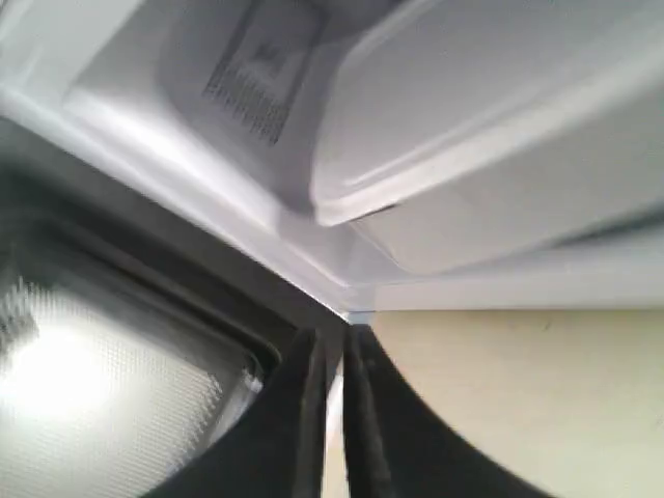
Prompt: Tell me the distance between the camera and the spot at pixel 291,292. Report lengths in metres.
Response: 0.292 metres

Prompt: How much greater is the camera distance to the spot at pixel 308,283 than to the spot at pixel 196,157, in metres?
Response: 0.043 metres

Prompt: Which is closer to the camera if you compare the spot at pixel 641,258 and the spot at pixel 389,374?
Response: The spot at pixel 389,374

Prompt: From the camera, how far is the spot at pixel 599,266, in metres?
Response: 0.184 metres

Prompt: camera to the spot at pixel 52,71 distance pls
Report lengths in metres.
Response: 0.209 metres

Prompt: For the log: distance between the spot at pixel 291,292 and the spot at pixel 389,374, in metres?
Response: 0.203 metres

